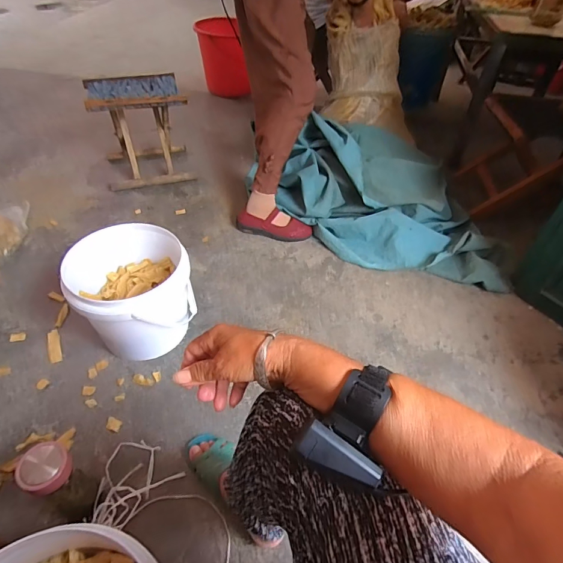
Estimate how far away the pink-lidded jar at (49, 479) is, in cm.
60.3
